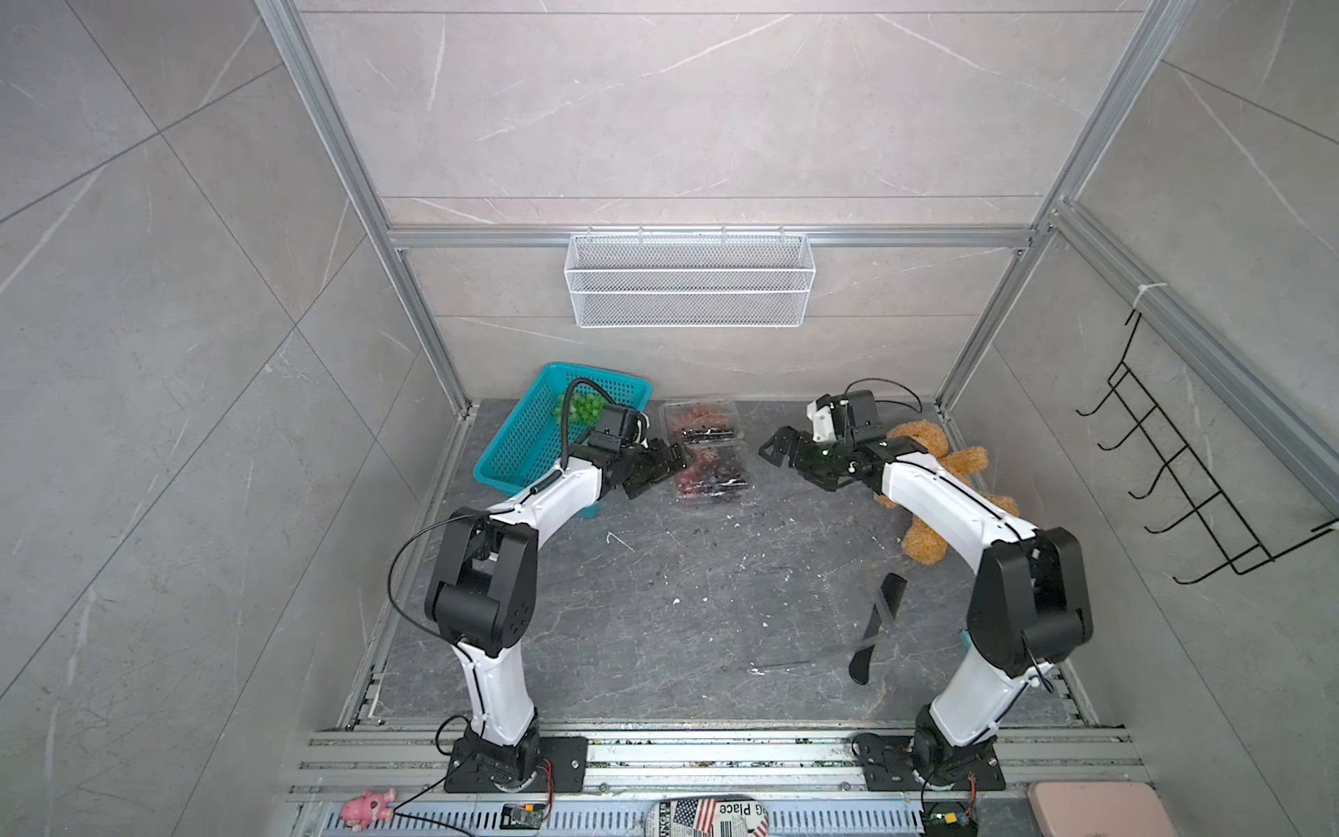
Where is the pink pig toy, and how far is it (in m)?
(359, 812), 0.693 m
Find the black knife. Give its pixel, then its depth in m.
(893, 587), 0.947 m
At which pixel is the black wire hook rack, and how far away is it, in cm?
(1209, 494), 63.2 cm
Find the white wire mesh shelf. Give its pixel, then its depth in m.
(606, 288), 0.955 m
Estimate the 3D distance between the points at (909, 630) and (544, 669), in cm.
63.0
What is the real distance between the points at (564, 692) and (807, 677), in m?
0.396
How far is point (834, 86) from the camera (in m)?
0.764
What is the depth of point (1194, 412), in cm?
67.9
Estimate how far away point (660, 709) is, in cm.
80.7
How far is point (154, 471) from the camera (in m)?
0.547
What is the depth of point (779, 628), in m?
0.889
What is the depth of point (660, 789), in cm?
74.2
